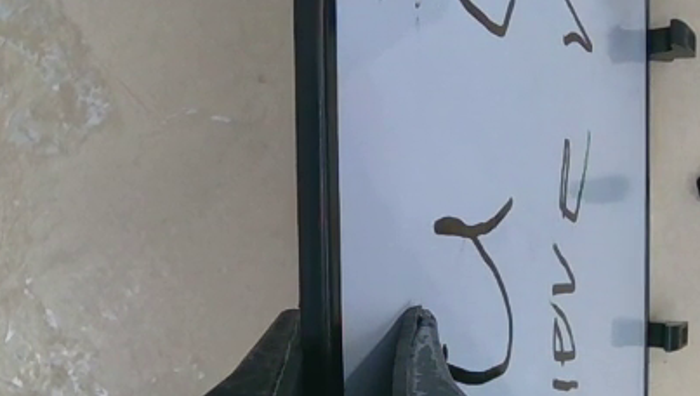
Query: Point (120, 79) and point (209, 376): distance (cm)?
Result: 14.5
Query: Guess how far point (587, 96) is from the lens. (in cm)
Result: 26.9
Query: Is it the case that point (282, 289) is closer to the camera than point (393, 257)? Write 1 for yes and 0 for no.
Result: 0
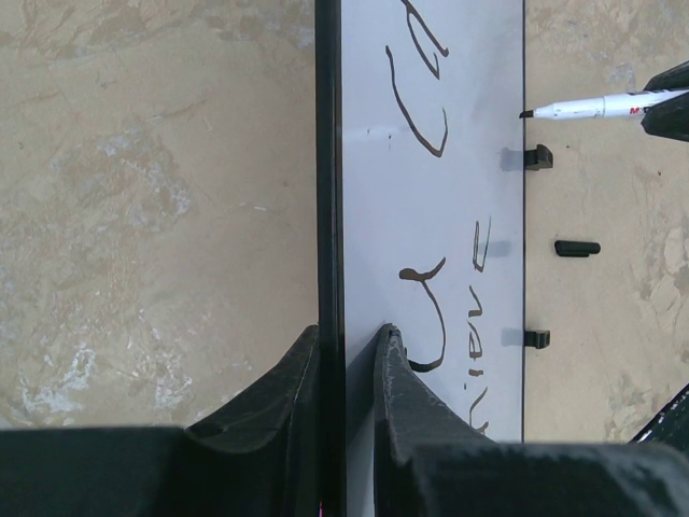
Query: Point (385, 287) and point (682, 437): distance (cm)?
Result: 44.8
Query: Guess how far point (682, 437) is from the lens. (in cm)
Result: 42.1
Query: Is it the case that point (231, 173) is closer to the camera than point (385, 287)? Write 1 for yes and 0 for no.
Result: 0
